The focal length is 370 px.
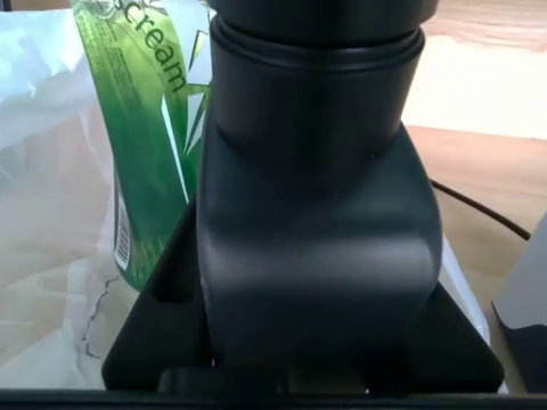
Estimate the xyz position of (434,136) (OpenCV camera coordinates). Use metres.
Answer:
(0.186, -0.080, 0.442)

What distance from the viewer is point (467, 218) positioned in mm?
300

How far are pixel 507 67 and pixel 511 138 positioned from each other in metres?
0.079

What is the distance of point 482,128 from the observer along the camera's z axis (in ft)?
1.542

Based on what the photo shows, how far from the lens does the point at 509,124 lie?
1.524 ft

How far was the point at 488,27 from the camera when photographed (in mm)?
413

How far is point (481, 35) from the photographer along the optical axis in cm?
41.9

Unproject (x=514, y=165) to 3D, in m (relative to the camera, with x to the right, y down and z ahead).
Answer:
(0.239, -0.039, 0.384)

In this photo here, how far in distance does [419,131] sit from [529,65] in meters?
0.131

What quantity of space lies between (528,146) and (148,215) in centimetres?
44.7

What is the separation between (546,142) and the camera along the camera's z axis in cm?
43.9

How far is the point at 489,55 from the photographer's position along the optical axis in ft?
1.403

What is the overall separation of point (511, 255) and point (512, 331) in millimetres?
90

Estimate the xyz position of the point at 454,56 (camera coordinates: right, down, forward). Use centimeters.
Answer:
(20.4, -16.9, 43.3)

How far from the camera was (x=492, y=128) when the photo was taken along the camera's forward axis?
1.538ft

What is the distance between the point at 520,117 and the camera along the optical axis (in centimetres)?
45.9
